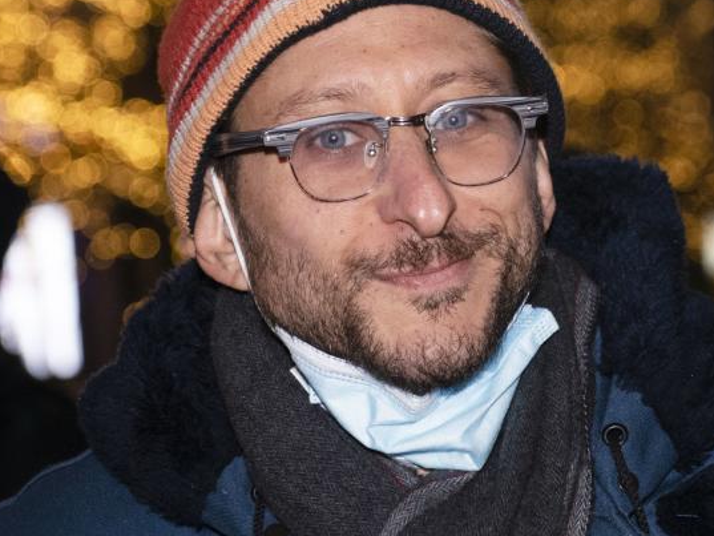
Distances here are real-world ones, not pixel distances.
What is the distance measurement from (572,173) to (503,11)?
309 mm

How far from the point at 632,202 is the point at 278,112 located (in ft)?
1.69

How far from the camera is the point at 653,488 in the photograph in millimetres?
2596

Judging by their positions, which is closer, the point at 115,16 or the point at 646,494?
the point at 646,494

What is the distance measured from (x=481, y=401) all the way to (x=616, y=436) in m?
0.18

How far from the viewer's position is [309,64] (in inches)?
108

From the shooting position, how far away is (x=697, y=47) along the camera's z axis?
19533 mm

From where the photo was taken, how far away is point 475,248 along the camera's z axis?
2670mm

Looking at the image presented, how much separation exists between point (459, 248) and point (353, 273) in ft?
0.47

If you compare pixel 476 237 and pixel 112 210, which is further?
pixel 112 210

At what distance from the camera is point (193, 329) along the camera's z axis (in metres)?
2.96

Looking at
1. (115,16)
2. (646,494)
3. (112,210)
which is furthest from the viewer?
(112,210)

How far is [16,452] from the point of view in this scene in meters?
4.40

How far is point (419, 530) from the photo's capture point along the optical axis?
2543 mm

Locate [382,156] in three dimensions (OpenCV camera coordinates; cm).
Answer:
(3, -15, 272)

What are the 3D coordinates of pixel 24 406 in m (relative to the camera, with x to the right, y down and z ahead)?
(-0.74, 0.31, 4.54)

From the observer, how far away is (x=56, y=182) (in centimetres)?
1498

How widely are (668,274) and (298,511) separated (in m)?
0.60

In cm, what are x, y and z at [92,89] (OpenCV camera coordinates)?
(-186, -125, 1434)

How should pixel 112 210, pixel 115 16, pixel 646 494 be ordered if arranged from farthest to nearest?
1. pixel 112 210
2. pixel 115 16
3. pixel 646 494

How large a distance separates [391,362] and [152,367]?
411 millimetres

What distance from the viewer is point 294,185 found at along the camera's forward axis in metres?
2.74

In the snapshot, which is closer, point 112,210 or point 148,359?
point 148,359
